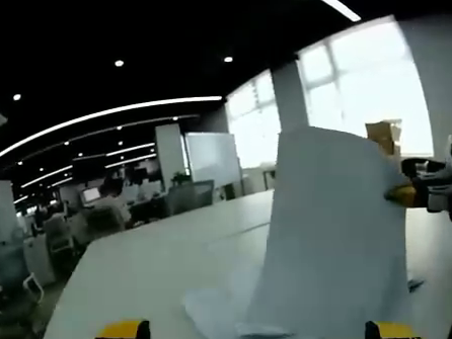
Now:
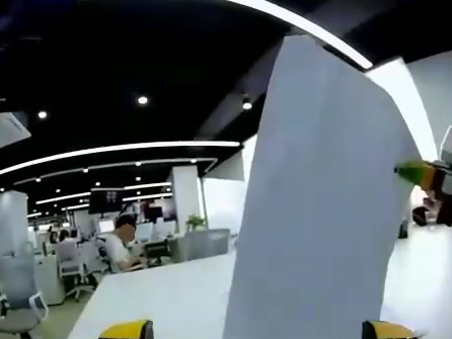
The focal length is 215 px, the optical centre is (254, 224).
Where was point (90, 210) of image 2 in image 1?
[75, 182]
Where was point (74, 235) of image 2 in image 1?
[61, 209]
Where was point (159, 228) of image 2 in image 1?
[145, 188]
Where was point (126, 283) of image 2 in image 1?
[110, 247]
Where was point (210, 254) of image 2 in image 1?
[195, 207]
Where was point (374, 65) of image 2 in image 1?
[363, 20]
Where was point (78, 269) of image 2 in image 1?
[68, 243]
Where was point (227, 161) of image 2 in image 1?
[210, 116]
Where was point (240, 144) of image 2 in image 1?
[223, 98]
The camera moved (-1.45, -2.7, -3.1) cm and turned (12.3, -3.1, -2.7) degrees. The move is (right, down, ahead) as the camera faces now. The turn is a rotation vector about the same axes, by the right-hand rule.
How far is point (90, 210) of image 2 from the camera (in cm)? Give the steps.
In image 1: (75, 182)
Lens distortion: too large to triangulate
Depth by eye ≈ 226.3 cm
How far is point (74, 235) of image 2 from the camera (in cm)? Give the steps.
In image 1: (61, 209)
Lens distortion: too large to triangulate
Depth by eye ≈ 298.4 cm
